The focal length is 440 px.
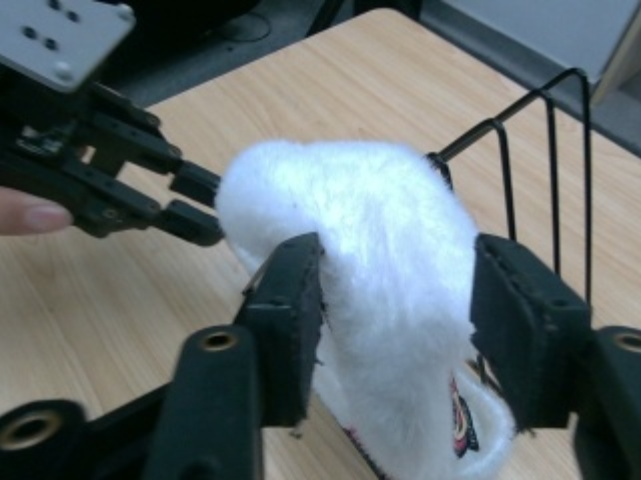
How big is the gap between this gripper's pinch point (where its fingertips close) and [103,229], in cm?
17.8

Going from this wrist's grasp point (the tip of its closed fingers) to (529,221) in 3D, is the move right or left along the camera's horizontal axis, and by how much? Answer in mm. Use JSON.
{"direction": "right", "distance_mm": 157}

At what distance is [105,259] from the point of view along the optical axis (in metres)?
0.356

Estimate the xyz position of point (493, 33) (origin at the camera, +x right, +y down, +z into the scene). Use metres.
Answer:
(0.595, -0.712, 1.437)

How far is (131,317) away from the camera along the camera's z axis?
326 mm

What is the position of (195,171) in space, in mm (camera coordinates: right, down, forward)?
(-74, -41, 267)

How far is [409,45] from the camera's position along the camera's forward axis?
1.647 ft

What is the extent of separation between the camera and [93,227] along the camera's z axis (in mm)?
229

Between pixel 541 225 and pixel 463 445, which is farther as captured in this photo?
pixel 541 225

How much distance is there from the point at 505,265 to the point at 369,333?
48 millimetres

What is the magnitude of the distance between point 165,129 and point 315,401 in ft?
0.982

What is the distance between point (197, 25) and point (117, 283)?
1359mm

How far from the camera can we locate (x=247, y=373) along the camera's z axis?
0.204 feet

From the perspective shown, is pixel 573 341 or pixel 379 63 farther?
pixel 379 63

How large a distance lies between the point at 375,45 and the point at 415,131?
0.151m

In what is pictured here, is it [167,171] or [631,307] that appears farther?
[631,307]

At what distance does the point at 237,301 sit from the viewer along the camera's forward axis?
1.072 feet

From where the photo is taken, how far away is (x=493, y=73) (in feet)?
1.529

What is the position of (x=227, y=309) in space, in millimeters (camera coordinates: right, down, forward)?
(-67, 50, 324)

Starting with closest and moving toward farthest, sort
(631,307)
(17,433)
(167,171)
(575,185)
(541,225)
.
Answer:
(17,433)
(167,171)
(631,307)
(541,225)
(575,185)

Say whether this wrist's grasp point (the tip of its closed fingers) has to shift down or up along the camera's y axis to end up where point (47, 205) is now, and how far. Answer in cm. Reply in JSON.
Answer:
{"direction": "up", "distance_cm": 2.2}

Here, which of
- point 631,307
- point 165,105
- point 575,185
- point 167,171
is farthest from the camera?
point 165,105

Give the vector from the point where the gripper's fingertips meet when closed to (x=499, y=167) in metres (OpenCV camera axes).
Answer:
(0.146, -0.074, 0.276)

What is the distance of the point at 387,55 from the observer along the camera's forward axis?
0.491 metres

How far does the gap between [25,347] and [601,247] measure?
43.6 centimetres

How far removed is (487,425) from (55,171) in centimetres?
23.9

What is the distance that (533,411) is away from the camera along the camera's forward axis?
0.232 feet
